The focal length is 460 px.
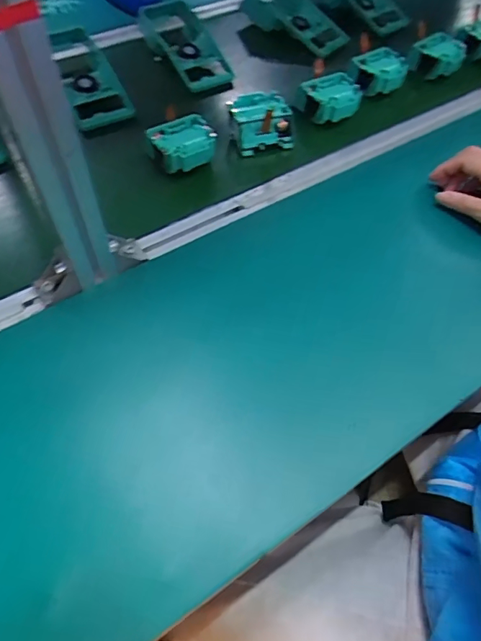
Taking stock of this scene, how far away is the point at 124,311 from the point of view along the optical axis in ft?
1.773

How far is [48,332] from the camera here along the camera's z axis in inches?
18.87

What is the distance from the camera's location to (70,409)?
535mm

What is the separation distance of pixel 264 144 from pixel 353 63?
194 millimetres

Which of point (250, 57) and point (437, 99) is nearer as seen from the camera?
point (437, 99)

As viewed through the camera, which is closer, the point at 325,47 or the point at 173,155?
the point at 173,155

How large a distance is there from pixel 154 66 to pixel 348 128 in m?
0.316

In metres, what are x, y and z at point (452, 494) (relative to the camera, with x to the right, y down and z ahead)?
(0.229, 0.188, 0.493)

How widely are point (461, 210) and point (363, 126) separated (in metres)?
0.195

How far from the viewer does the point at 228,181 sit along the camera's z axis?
603 mm

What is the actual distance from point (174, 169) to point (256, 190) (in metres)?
0.108

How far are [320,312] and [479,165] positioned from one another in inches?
10.40

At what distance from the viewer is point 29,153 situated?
33.2cm

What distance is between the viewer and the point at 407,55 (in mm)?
676

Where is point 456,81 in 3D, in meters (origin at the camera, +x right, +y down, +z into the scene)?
(0.318, -0.352, 0.674)

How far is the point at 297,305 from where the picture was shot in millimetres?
646

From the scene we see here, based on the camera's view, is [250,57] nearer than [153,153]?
No

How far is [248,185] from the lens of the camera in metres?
0.611

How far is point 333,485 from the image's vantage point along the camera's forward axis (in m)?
0.733

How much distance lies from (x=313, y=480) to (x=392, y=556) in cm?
18.3

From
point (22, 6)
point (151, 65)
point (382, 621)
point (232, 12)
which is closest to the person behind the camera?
point (22, 6)

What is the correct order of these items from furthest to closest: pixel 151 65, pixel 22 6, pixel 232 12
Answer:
pixel 232 12 > pixel 151 65 > pixel 22 6

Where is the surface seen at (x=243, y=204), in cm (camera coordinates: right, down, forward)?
(0.3, -14.1, 55.8)
